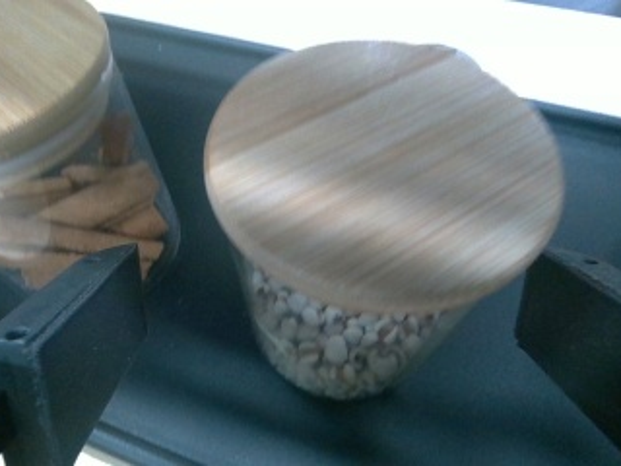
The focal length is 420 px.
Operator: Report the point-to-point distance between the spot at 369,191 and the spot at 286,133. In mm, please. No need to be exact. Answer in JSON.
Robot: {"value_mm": 20}
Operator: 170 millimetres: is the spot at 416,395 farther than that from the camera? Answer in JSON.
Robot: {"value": false}
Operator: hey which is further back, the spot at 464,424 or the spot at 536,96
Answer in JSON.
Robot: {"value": "spot at 536,96"}
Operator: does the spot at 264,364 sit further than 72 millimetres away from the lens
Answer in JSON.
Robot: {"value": true}
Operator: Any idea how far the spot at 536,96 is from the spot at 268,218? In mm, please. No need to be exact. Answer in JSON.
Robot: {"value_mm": 200}
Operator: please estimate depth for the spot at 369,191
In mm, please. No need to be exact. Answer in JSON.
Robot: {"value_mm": 75}
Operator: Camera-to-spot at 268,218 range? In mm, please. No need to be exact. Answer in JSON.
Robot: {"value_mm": 70}
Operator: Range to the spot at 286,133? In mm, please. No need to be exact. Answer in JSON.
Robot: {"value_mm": 81}
